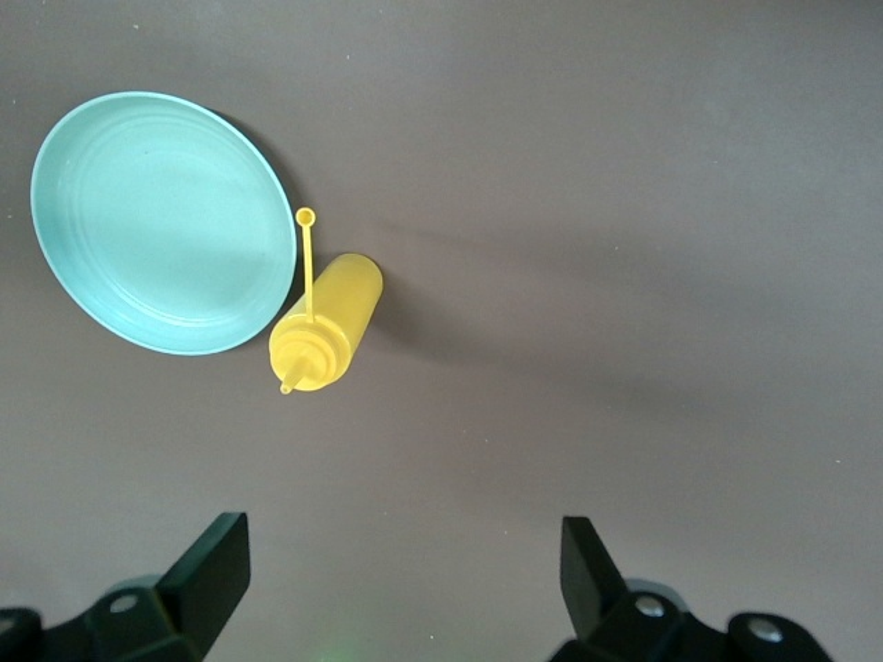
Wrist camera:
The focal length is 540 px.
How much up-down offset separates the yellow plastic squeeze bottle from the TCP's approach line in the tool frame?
up by 3.9 centimeters
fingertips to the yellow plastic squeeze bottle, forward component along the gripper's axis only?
14.0 centimeters
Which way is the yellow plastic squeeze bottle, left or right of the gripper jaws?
left
